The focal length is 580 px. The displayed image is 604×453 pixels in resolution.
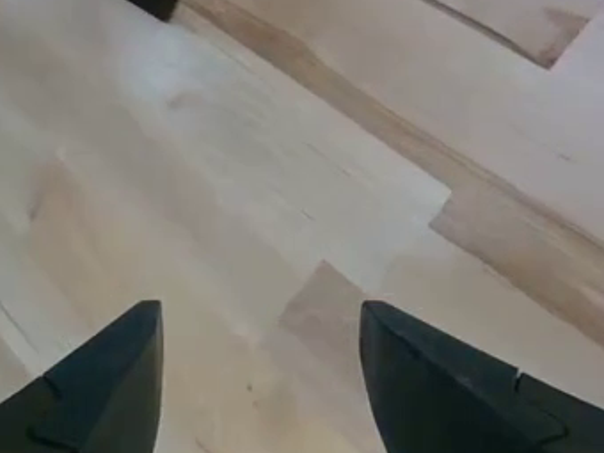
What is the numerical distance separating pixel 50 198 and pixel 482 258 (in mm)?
186

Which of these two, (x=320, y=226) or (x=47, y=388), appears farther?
(x=320, y=226)

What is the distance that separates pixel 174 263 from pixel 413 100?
109 millimetres

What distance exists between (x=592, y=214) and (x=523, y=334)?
40mm

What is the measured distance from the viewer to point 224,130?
22.3 cm

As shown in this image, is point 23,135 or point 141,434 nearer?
point 141,434

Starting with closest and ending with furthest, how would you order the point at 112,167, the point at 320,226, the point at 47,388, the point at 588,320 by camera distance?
the point at 47,388
the point at 588,320
the point at 320,226
the point at 112,167

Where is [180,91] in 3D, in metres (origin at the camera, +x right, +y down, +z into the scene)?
(-0.049, -0.055, 0.230)

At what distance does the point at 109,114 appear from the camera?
0.244m

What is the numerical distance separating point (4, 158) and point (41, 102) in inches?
1.40

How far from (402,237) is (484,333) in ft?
0.126

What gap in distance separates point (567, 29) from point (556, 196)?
0.161 ft

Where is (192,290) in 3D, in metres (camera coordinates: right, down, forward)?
(-0.043, 0.025, 0.226)

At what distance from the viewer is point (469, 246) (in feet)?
0.620

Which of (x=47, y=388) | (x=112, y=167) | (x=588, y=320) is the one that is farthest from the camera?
(x=112, y=167)

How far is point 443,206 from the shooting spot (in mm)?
192

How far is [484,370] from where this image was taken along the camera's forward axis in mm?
83

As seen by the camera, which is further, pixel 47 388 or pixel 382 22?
pixel 382 22

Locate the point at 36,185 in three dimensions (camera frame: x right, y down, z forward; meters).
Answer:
(-0.125, -0.019, 0.259)

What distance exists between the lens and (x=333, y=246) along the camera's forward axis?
206 mm

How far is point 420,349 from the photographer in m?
0.089

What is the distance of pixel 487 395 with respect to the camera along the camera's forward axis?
0.246 feet

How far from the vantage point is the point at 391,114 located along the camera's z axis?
0.199 m
